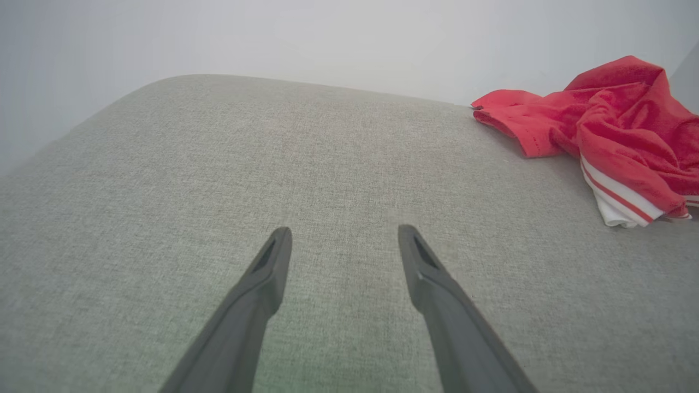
Is the spot at column 451, row 319 nearer the camera than the spot at column 512, row 81, or is it the reverse? Answer: The spot at column 451, row 319.
Answer this for the image: the spot at column 152, row 254 closer to the camera than the spot at column 291, row 191? Answer: Yes.
Is the spot at column 220, row 205 in excess of 8 cm from the lens? Answer: Yes.
